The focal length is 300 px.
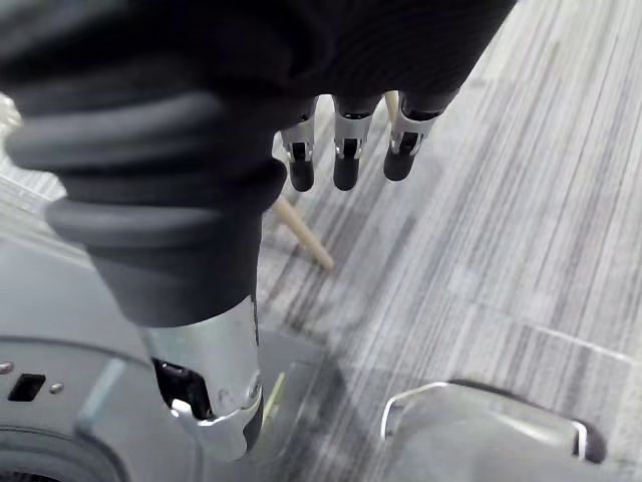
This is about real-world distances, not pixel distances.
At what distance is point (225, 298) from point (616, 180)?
672mm

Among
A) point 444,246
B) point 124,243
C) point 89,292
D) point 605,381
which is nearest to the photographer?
point 124,243

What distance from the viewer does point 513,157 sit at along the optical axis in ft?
1.837

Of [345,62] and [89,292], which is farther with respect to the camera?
[89,292]

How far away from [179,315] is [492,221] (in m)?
0.585

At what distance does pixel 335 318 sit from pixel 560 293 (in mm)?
351

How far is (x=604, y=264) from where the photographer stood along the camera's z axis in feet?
1.453

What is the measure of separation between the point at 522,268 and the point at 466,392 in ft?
0.696

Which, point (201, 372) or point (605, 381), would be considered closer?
point (201, 372)

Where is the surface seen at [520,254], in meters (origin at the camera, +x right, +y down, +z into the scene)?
(0.338, 0.007, 0.490)

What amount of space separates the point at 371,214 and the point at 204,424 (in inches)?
23.01

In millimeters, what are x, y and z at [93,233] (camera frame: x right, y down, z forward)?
(-33, -3, 47)

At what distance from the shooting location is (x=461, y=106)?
648 millimetres

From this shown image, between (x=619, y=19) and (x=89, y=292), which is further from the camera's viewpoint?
(x=619, y=19)

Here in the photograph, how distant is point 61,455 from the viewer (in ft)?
0.640

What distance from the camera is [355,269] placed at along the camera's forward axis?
23.06 inches

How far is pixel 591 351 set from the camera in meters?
0.409

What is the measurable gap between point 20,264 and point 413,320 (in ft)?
1.609

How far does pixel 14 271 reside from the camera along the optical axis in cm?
14.6

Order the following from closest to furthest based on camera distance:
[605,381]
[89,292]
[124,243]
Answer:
[124,243]
[89,292]
[605,381]

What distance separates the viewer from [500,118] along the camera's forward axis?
1.976 feet

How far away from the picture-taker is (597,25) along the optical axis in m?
0.602

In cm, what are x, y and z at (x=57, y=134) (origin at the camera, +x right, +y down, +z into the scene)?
(-3.6, -1.6, 4.3)
